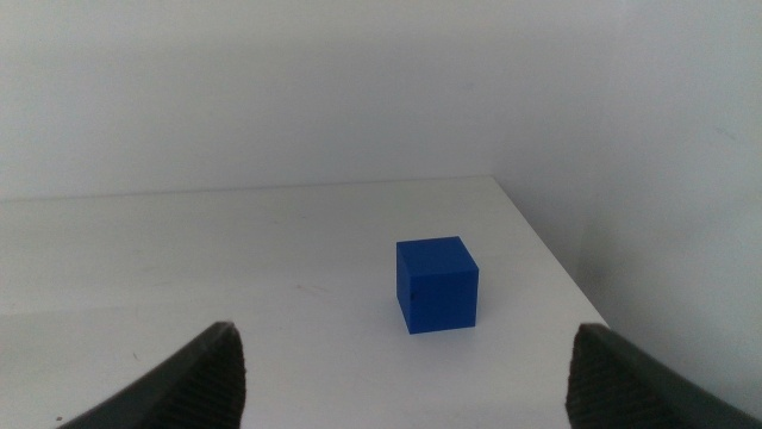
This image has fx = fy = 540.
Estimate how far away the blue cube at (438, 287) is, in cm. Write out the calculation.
Actual size ≈ 7.0 cm
Endpoints: (434, 238), (442, 331)
Apparent size = √((442 − 434)² + (331 − 238)²) = 93 px
Depth = focal length × actual size / apparent size = 540 × 7.0 / 93 = 40.6 cm
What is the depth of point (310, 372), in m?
0.367
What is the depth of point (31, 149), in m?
0.609
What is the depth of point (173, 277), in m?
0.474
